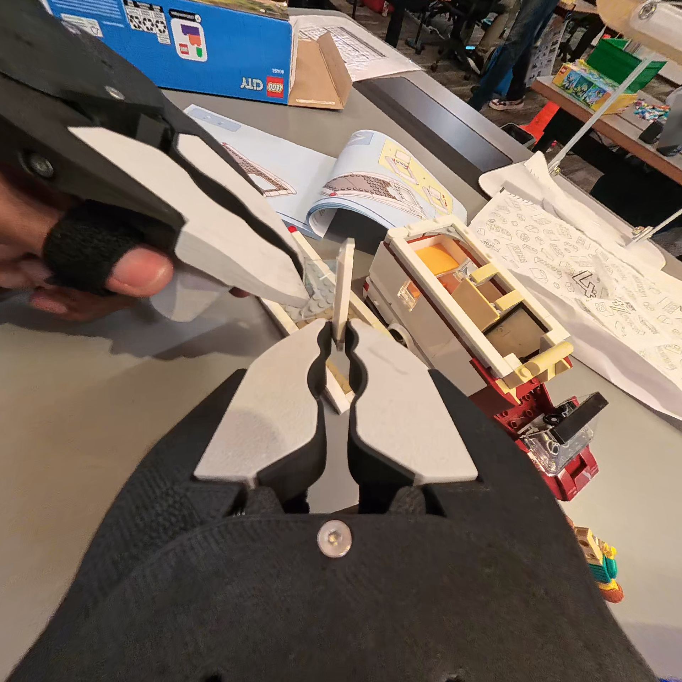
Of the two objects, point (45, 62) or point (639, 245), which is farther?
point (639, 245)

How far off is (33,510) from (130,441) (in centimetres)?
4.5

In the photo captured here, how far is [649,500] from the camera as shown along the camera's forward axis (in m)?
0.205

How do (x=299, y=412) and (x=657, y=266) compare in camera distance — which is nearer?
(x=299, y=412)

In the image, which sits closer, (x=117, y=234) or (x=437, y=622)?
(x=437, y=622)

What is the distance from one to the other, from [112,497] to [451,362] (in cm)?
19.8

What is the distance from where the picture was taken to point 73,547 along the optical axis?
0.439ft

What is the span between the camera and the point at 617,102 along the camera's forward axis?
1105 mm

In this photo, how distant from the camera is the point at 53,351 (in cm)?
17.3

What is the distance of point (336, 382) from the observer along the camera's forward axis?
19.0 centimetres

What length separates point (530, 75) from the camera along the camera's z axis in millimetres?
3042

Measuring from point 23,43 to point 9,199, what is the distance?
0.159ft

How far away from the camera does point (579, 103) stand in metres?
1.141

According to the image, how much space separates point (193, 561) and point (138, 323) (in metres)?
0.189

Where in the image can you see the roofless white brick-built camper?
(469, 317)

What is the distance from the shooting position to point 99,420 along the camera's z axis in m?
0.160

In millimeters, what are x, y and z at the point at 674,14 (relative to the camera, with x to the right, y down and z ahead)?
(306, -300, 263)

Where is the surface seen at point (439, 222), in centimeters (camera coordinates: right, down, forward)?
(6.9, -8.3, 20.0)
